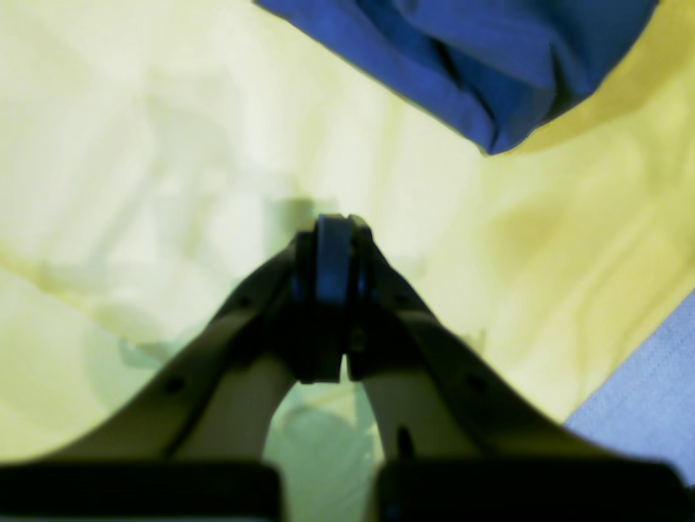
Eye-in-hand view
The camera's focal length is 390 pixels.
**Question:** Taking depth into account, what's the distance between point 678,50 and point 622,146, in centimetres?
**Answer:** 5.0 cm

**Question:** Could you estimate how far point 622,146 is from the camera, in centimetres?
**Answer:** 20.5 cm

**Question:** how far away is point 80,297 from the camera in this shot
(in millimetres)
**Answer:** 183 mm

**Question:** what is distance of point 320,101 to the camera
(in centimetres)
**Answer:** 18.4 cm

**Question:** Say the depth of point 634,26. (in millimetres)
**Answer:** 131 mm

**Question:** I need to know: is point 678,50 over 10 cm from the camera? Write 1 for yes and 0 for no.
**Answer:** 1

